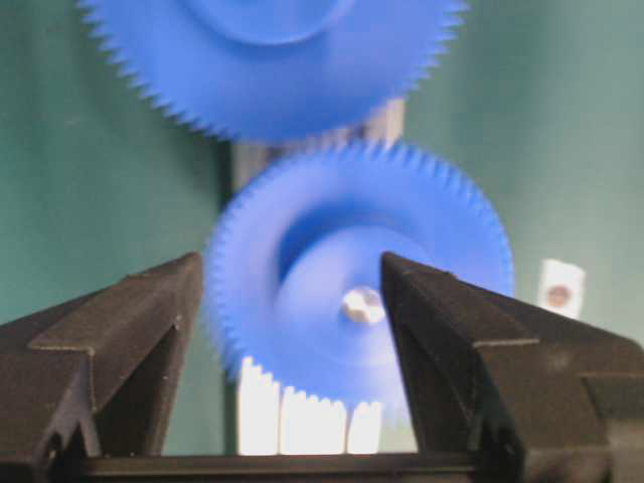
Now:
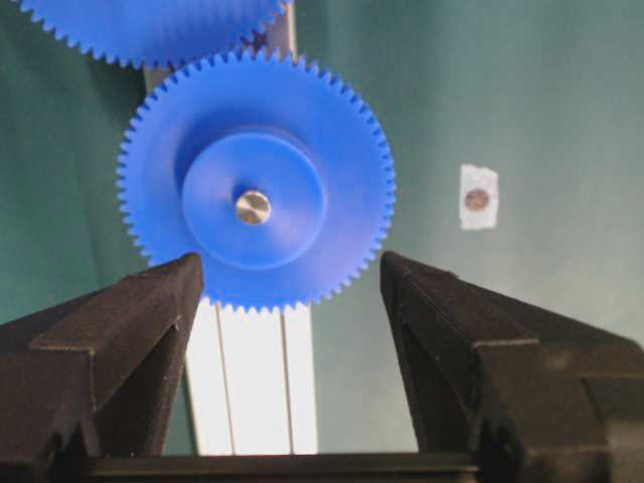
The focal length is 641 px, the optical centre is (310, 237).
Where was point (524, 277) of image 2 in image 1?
hidden
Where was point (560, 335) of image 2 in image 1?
on the gripper
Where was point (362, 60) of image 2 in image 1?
[458, 145]
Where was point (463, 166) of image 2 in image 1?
[549, 262]
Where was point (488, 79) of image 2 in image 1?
[586, 175]
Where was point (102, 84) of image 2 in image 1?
[179, 147]
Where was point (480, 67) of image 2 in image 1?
[579, 162]
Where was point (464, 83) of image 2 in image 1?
[561, 176]
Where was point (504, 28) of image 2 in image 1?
[609, 124]
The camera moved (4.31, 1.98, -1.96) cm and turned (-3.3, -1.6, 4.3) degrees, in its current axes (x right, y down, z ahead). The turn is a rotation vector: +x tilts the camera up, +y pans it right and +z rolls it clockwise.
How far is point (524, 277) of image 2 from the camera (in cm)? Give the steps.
Match in image 1: hidden, so can't triangulate
Depth by eye ≈ 33.0 cm
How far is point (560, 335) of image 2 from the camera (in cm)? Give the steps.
Match in image 1: it moves with the camera, so can't triangulate
Depth by eye ≈ 9.8 cm
